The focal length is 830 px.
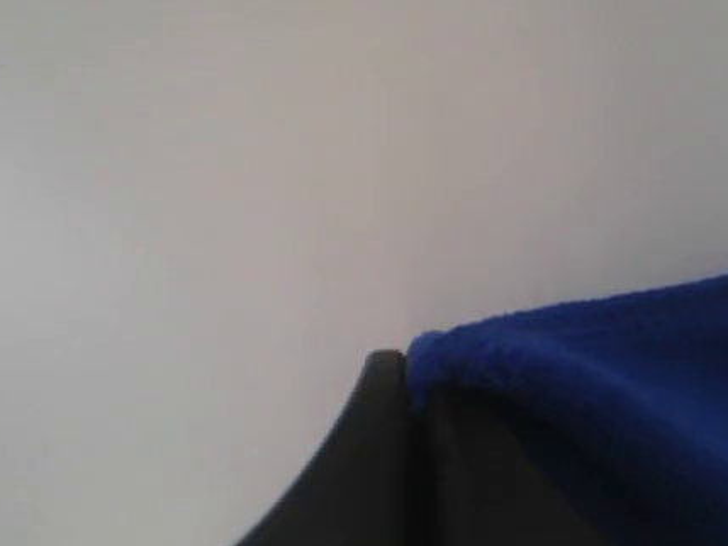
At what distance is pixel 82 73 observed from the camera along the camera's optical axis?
0.914 ft

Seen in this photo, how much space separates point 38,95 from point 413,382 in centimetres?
21.9

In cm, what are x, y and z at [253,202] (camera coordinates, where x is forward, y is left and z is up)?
(24.9, 3.3, 2.1)

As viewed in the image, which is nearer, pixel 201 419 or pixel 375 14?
pixel 201 419

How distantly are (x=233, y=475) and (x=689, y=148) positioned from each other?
15.3 cm

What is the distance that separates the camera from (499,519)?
7.7 centimetres

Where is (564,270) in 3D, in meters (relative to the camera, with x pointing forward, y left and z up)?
(0.225, -0.054, 0.001)

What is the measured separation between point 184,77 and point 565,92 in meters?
0.123

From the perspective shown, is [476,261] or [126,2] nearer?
[476,261]

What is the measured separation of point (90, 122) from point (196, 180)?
44 mm

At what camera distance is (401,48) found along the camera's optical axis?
262mm

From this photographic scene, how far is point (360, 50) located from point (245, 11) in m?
0.045

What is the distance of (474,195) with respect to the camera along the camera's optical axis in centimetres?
23.8

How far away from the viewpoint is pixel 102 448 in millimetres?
226

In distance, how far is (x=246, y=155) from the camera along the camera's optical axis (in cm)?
25.6

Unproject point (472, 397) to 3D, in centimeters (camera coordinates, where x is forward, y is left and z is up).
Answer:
(10.1, -1.3, -1.5)

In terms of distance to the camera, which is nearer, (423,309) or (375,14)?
(423,309)

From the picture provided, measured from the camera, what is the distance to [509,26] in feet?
0.850

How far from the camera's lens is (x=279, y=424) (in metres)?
0.221

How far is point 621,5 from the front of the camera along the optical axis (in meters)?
0.255

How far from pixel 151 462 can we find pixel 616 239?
13.5 cm
